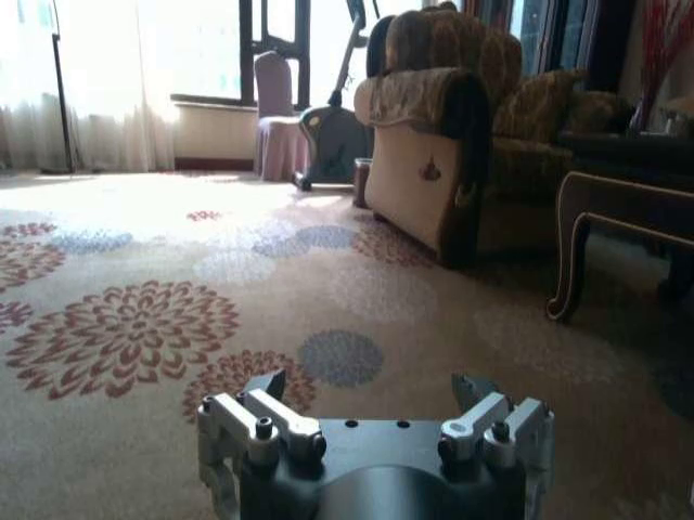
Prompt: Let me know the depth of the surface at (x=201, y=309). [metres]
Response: 1.189 metres.

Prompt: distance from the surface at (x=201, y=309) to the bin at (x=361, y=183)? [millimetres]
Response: 1595 millimetres.

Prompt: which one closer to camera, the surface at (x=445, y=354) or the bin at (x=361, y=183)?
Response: The surface at (x=445, y=354).

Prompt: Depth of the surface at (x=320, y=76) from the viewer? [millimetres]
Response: 3921 millimetres.

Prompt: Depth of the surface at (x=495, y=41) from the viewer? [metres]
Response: 2.210 metres.

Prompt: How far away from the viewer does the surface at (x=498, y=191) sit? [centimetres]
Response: 163.8 centimetres.

